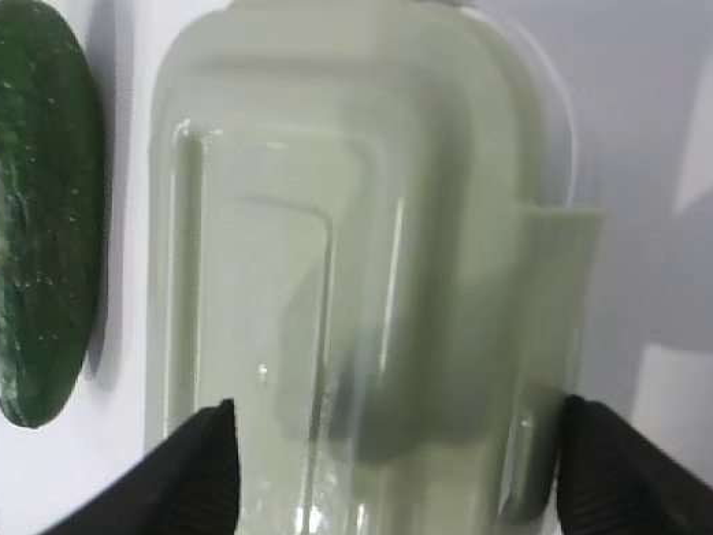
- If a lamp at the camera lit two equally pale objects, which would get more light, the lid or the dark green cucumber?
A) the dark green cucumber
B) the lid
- B)
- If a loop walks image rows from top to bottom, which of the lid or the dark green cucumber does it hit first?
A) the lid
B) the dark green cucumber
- B)
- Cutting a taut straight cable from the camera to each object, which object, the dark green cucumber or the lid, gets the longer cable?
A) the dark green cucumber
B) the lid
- A)
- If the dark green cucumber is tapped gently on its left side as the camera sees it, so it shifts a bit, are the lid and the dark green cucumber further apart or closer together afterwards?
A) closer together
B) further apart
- A)
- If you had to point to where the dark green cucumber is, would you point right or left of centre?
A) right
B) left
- B)
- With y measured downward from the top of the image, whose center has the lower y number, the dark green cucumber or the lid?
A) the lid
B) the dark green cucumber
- B)
